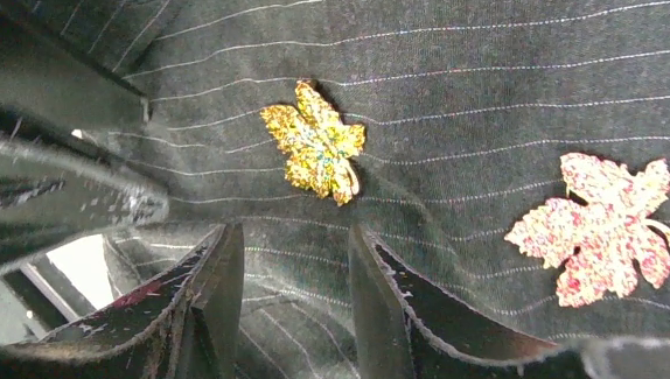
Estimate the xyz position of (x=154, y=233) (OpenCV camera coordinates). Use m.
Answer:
(-0.068, 0.017, 0.187)

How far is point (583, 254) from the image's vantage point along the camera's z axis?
14.7 cm

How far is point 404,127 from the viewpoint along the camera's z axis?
0.489 feet

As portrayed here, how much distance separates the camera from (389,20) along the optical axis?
13.4 cm

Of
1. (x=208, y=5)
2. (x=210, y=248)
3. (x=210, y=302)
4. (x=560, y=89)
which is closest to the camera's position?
(x=210, y=302)

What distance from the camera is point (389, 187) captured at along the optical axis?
160 mm

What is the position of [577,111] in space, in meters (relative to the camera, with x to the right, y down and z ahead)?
(0.066, -0.021, 0.140)

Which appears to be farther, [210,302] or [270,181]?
[270,181]

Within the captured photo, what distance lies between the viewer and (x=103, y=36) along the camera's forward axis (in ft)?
0.570

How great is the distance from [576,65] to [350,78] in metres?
0.060

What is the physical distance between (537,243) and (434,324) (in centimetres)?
8.3

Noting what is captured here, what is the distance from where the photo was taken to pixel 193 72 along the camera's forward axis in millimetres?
177

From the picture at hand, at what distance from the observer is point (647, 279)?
0.145 meters

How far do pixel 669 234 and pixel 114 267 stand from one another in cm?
18.6

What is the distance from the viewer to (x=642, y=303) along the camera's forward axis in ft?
0.481

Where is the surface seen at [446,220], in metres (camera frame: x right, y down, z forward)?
(0.034, 0.009, 0.158)

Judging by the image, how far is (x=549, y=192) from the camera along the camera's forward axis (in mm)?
149

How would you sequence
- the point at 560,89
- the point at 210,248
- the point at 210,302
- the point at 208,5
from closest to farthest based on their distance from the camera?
the point at 210,302, the point at 210,248, the point at 560,89, the point at 208,5

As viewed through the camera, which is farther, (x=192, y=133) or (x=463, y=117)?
(x=192, y=133)

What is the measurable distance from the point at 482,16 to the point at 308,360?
0.126 metres

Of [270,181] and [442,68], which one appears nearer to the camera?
[442,68]

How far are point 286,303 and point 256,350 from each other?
2.0cm

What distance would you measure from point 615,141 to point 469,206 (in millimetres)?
43
